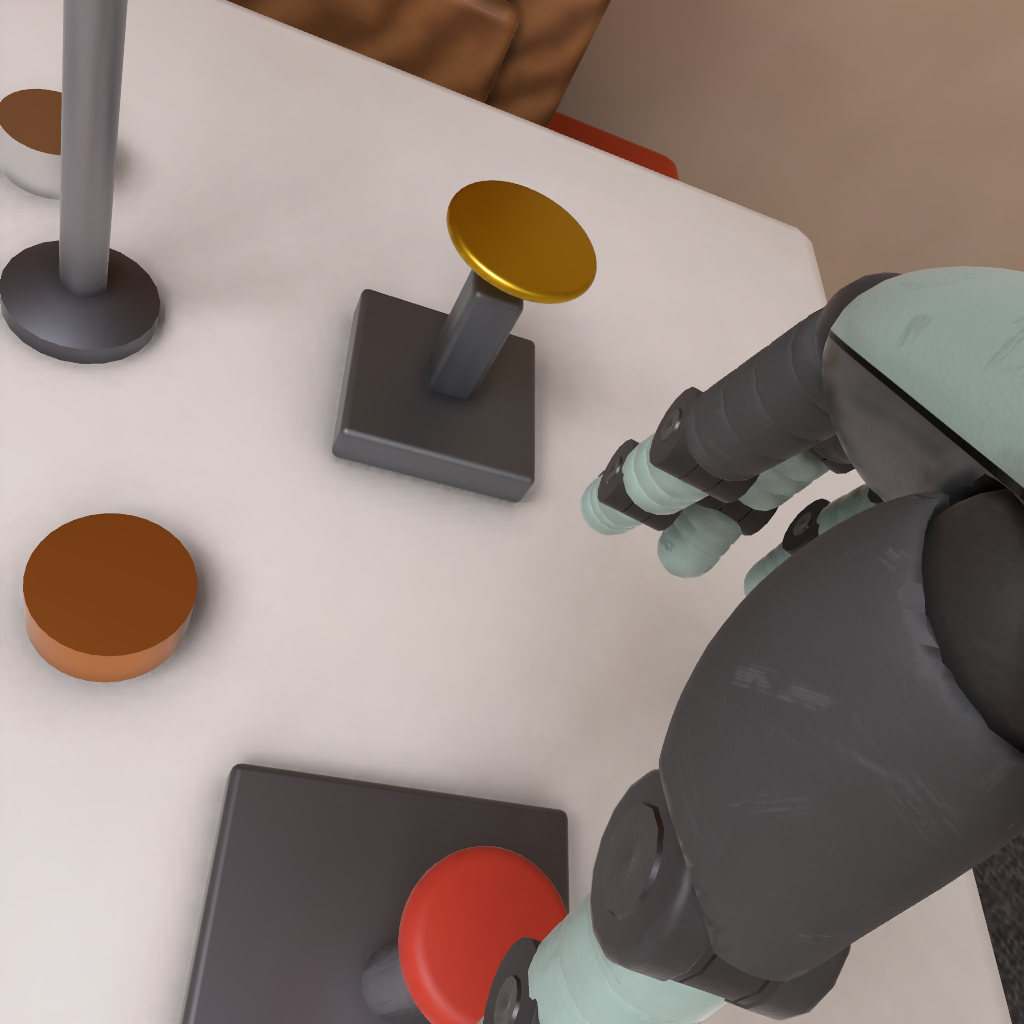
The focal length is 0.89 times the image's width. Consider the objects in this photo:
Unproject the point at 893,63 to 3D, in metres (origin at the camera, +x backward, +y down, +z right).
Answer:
(-1.114, -0.544, 0.462)

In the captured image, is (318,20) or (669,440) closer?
(669,440)

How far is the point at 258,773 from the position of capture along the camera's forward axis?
0.888ft

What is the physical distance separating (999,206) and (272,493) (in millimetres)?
1285

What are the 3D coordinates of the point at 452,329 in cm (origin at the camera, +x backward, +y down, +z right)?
(-34.3, -6.8, -2.2)

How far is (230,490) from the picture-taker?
0.331m

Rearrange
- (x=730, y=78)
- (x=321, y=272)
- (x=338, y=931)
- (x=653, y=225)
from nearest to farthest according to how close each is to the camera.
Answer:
(x=338, y=931) → (x=321, y=272) → (x=653, y=225) → (x=730, y=78)

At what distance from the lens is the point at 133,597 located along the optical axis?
0.275m

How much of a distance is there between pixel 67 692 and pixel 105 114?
17.3 cm

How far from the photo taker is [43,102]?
1.192ft

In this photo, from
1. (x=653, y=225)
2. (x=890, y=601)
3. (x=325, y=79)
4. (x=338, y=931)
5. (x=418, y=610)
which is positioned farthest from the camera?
(x=653, y=225)

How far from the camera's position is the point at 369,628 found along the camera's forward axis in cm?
32.3

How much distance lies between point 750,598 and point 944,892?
0.343 meters

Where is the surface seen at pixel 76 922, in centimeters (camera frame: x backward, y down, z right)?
(-24.4, 10.9, -11.6)

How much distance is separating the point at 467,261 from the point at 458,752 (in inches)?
6.45

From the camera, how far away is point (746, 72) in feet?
3.696

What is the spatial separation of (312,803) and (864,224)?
1.278 meters

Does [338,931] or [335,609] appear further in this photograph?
[335,609]

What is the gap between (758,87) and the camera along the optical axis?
1.142 m

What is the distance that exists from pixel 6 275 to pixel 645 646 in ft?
0.904

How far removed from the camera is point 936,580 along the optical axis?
2.86 inches

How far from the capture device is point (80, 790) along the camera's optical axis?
0.261 metres
